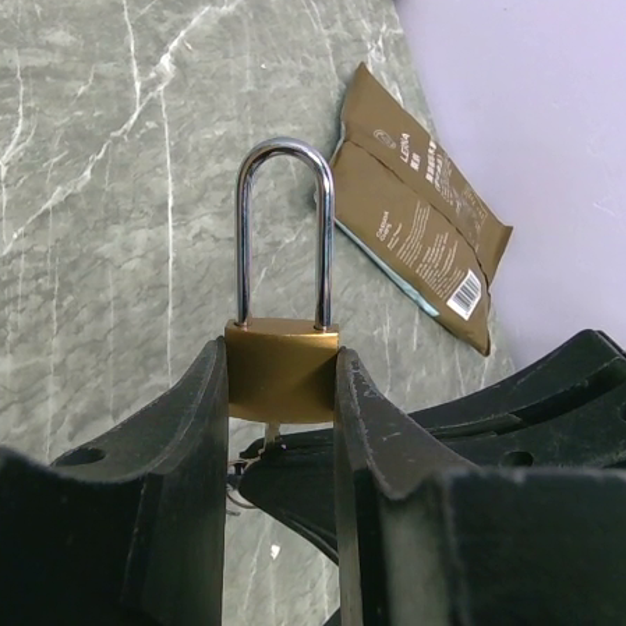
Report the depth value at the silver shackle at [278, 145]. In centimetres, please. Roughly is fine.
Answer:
From where the picture was taken, the silver shackle at [278, 145] is about 13 cm away.
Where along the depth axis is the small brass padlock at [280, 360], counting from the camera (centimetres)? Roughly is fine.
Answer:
In this image, the depth of the small brass padlock at [280, 360] is roughly 14 cm.
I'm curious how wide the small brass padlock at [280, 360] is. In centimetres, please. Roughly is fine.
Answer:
The small brass padlock at [280, 360] is approximately 2 cm in width.
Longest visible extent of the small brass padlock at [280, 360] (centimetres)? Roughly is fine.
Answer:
Taking its longest dimension, the small brass padlock at [280, 360] measures about 7 cm.
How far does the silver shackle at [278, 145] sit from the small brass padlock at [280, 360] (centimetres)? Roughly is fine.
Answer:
The straight-line distance between the small brass padlock at [280, 360] and the silver shackle at [278, 145] is 5 cm.
